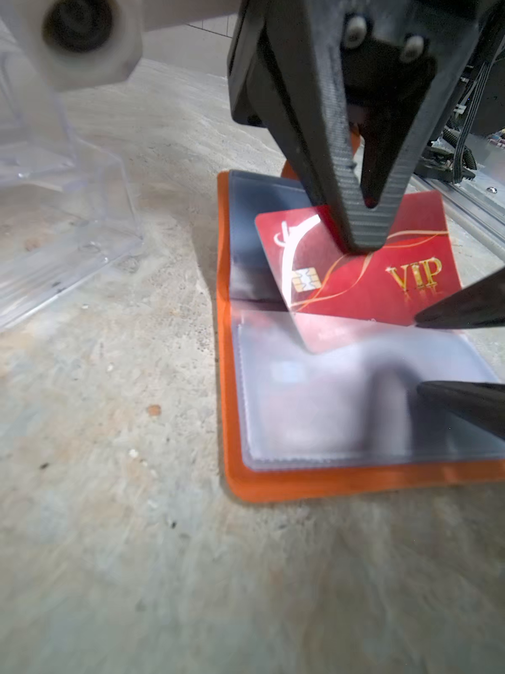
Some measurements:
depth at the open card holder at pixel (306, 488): 6.9 cm
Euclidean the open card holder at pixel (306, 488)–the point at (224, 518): 2.0 cm
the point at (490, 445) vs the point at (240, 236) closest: The point at (490, 445)
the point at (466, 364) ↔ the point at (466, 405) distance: 5.3 cm
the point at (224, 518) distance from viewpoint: 6.2 cm
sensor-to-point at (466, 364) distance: 10.8 cm
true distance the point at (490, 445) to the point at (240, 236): 11.7 cm
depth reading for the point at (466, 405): 6.6 cm
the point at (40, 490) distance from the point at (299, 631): 5.8 cm
